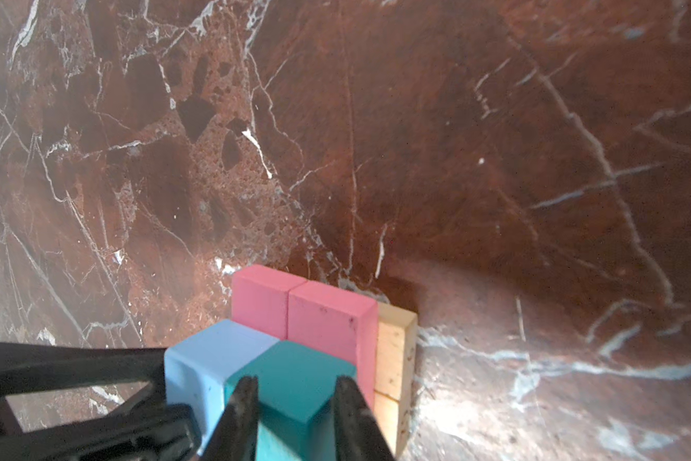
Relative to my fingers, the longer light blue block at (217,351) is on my left.
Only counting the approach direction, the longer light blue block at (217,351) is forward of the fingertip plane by 2.3 cm.
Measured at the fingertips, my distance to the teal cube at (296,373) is 1.4 cm.
